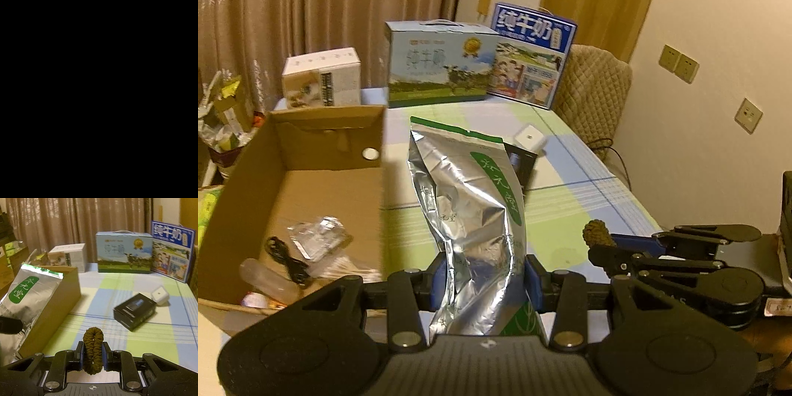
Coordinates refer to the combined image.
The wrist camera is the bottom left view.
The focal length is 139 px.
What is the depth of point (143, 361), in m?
0.083
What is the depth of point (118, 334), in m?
0.390
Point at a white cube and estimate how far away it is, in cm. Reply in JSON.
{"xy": [160, 295], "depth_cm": 45.3}
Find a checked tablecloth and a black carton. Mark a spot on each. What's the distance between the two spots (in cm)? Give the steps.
Checked tablecloth: pixel (139, 341), depth ≈ 36.3 cm
Black carton: pixel (135, 311), depth ≈ 39.2 cm
Offset across the image ≈ 8.2 cm
Depth offset = 39.2 − 36.3 = 2.9 cm
Straight-line distance = √(offset across the image² + depth offset²) = √(8.2² + 2.9²) = 8.7 cm
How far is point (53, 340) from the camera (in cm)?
39.0
